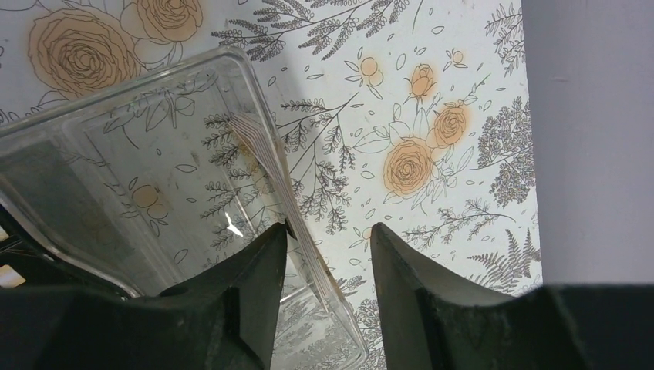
Q1. i need the depth for point (95, 72)
Measure in cm. A rough figure will do. Answer in JSON.
A1. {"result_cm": 14}

Q2. Could you check if point (635, 212) is closer to the camera than 51 centimeters? Answer in JSON.
A2. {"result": true}

Q3. What's the z-distance of point (370, 123) from the camera (cm)? A rough figure will do. Answer in JSON.
A3. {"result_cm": 20}

Q4. Is it point (433, 223) or point (53, 92) that's closer to the camera? Answer in JSON.
A4. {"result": "point (53, 92)"}

Q5. Need the closer of point (373, 138) and point (79, 65) to the camera. Answer in JSON.
A5. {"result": "point (79, 65)"}

Q6. Quick check: how far is point (433, 223) from point (373, 138) (cm)? A rough figure will do. Answer in JSON.
A6. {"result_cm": 9}

